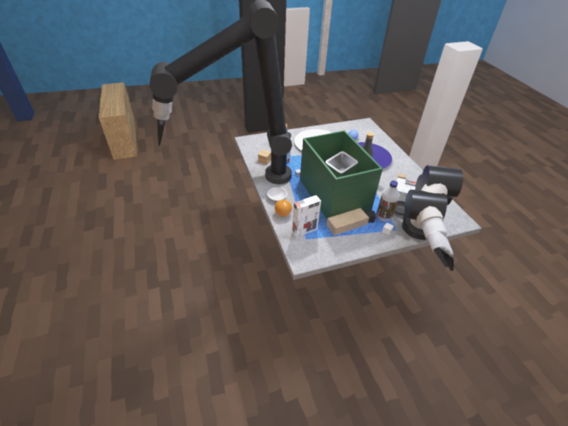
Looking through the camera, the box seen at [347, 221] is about 1.4 metres away.
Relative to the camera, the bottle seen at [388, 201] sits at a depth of 1.4 metres.
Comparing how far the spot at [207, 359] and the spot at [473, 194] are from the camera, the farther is the spot at [473, 194].
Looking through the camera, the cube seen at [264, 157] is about 1.7 metres away.
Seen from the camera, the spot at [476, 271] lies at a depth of 2.1 metres.
